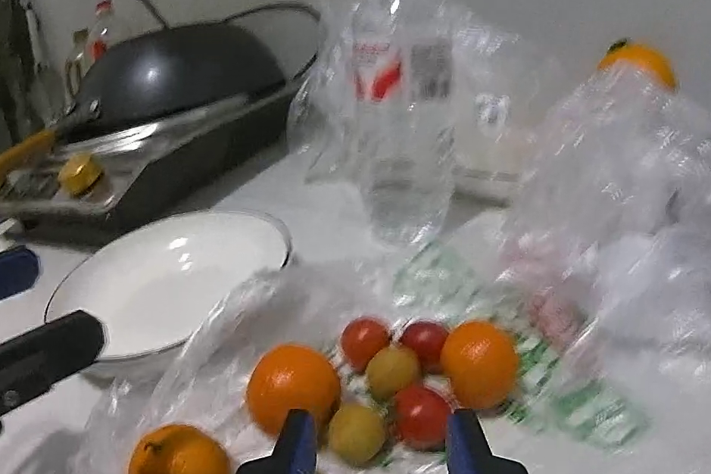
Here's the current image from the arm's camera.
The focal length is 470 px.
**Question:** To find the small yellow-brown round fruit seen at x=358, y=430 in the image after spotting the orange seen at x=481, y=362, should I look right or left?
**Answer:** left

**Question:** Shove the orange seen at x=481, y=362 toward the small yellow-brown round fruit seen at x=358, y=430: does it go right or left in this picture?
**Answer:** left

